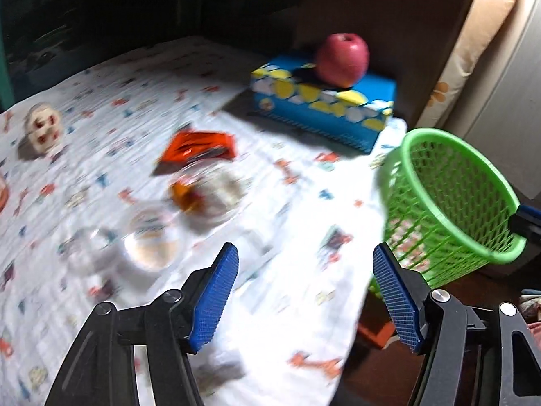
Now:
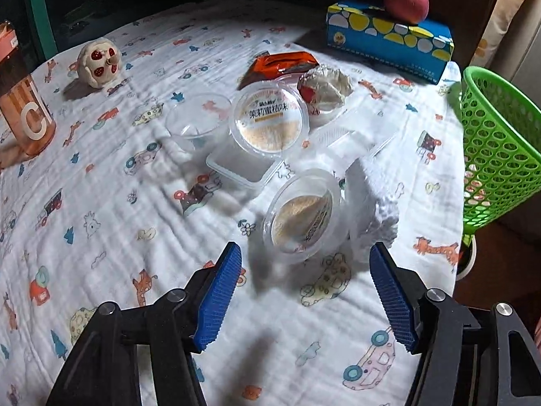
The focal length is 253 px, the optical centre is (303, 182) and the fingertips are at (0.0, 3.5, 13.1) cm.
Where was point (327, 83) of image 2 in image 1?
[217, 189]
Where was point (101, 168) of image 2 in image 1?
[41, 248]
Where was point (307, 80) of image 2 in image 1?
[196, 185]
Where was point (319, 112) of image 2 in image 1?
[211, 215]
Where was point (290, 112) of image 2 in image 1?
[170, 232]
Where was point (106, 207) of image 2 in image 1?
[45, 288]
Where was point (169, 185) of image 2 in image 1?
[88, 279]
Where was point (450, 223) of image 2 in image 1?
[336, 338]
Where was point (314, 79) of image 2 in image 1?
[203, 185]
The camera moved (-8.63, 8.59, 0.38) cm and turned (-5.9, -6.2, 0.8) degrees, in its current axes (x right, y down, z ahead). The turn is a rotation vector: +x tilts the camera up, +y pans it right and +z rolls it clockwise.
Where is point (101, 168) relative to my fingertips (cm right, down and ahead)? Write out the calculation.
In image 1: (41, 248)
Lens distortion: too large to triangulate
Estimated depth ≈ 21.8 cm
Right of the camera ≈ -22.8 cm
Down from the camera ≈ -1.7 cm
Offset = (right, down, depth) - fingertips = (-22.8, -1.7, 21.8) - (0.0, 3.5, 13.1) = (-22.8, -5.2, 8.7) cm
Would the fingertips close on that exact spot? no
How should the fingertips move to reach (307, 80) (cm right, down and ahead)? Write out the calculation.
In image 1: (196, 185)
Lens distortion: too large to triangulate
Estimated depth ≈ 25.2 cm
Right of the camera ≈ 0.4 cm
Down from the camera ≈ -10.9 cm
Offset = (right, down, depth) - fingertips = (0.4, -10.9, 25.2) - (0.0, 3.5, 13.1) = (0.4, -14.4, 12.1) cm
Would the fingertips close on that exact spot? no
